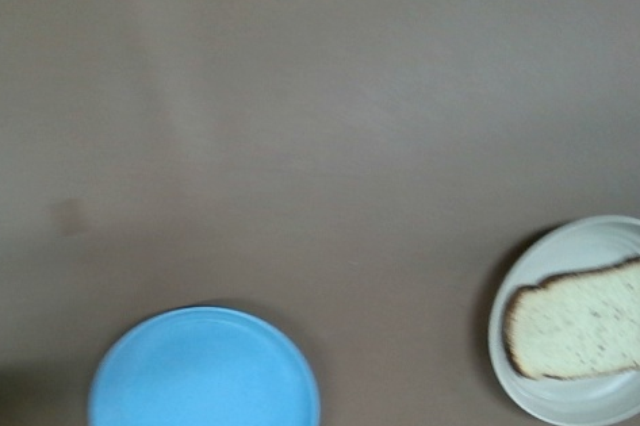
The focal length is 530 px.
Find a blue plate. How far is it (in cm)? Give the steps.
Position in the image: (203, 405)
Opposite edges: (89, 410), (318, 410)
Span in pixels = 318 − 89 = 229 px
Physical span ≈ 20.1 cm
Depth = focal length × physical span ÷ span in pixels = 530 × 20.1 ÷ 229 = 46.5 cm
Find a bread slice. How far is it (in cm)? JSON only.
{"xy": [579, 323], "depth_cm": 46.5}
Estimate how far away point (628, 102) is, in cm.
45.4
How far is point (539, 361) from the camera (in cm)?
47.1
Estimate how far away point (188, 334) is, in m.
0.46
